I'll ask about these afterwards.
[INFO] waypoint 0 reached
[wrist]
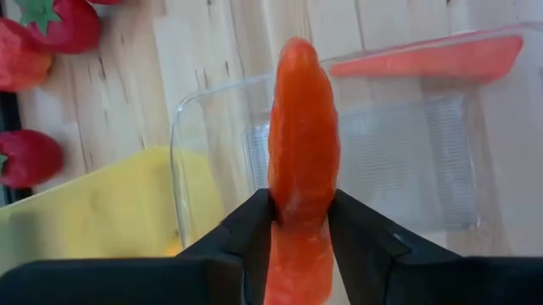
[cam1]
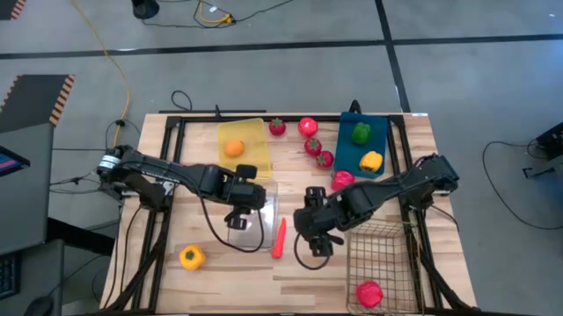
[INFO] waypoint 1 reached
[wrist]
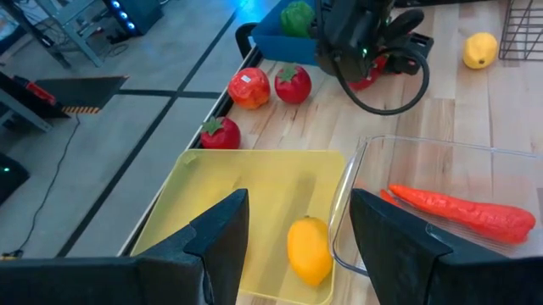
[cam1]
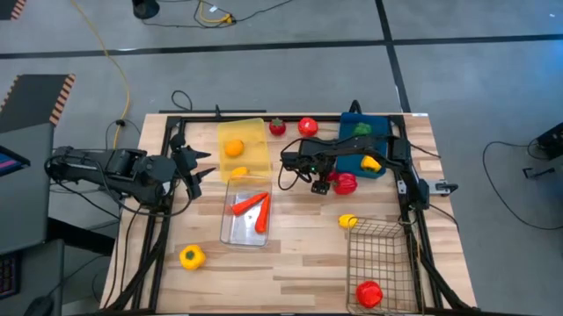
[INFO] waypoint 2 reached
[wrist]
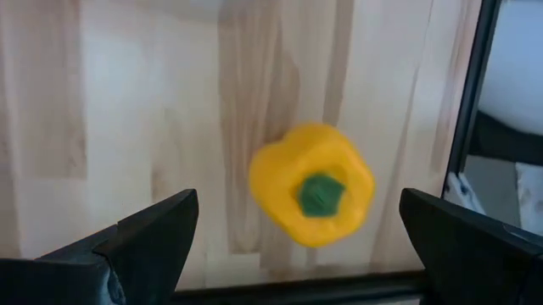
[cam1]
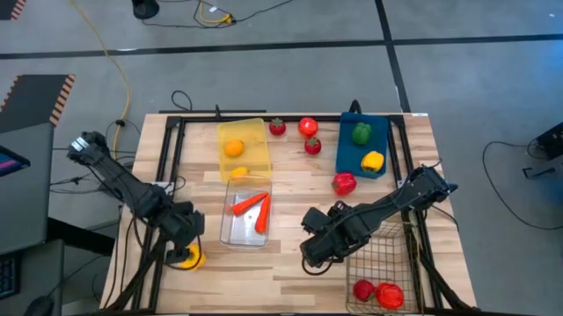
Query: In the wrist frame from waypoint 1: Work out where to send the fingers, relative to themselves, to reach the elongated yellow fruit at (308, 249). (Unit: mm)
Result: right 27, down 149, forward 156
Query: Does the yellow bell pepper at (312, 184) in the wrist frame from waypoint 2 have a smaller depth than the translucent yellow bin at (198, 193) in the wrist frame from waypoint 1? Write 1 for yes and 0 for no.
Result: 1
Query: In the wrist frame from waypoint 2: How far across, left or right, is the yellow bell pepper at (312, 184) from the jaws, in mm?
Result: right 13
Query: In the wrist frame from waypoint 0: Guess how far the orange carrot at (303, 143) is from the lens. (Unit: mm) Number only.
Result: 86
